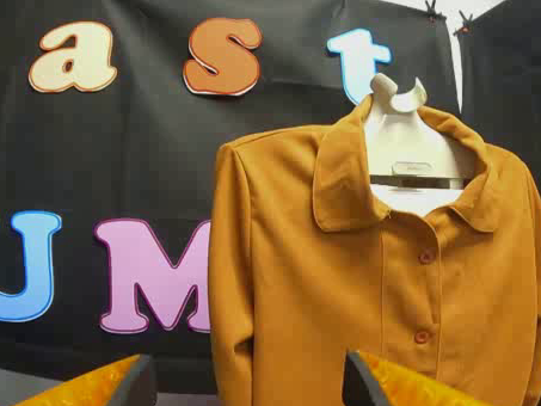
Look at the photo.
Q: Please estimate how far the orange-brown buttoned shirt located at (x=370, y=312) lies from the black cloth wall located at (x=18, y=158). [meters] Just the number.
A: 0.895
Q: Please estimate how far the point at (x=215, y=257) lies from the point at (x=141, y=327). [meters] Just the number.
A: 0.620
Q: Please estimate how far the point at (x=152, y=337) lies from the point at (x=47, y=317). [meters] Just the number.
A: 0.275
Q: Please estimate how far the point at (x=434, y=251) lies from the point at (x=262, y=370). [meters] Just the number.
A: 0.235
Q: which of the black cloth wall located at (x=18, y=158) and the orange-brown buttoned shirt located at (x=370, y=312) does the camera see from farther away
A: black cloth wall
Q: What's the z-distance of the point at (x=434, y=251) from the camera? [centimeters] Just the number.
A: 40.4
